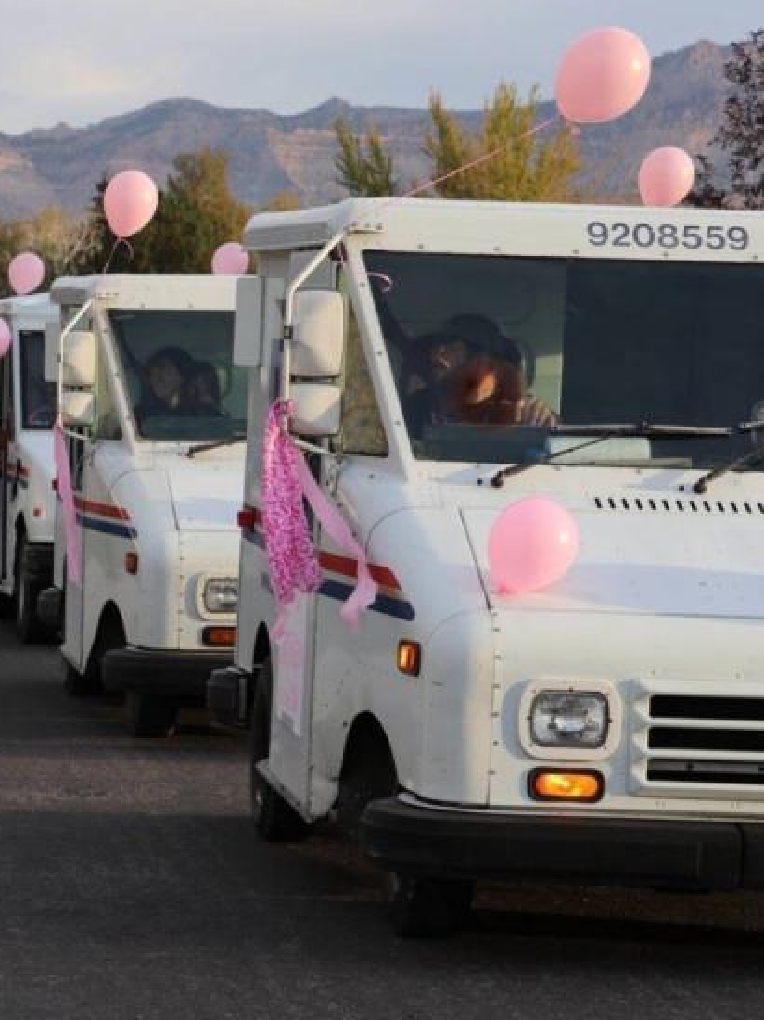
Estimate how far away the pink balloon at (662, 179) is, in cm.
1169.1
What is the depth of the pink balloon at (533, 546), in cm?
754.3
